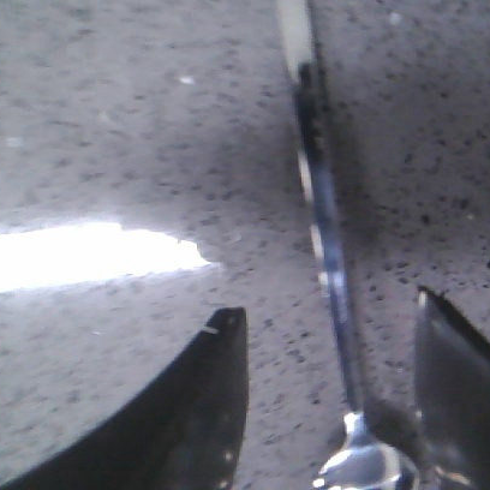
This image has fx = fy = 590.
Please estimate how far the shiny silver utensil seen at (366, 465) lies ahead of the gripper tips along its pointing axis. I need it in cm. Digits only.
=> 5.7
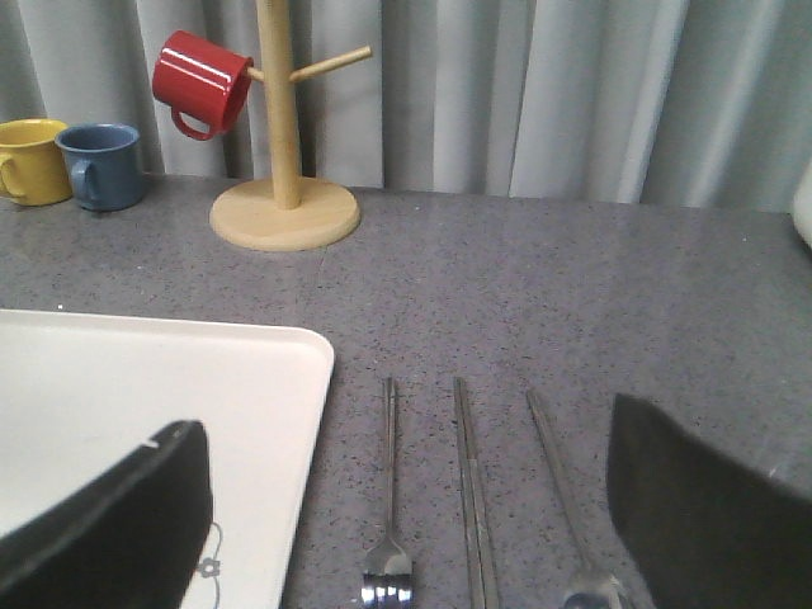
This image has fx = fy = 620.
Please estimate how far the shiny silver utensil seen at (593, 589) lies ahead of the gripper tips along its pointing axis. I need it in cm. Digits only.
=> 14.8
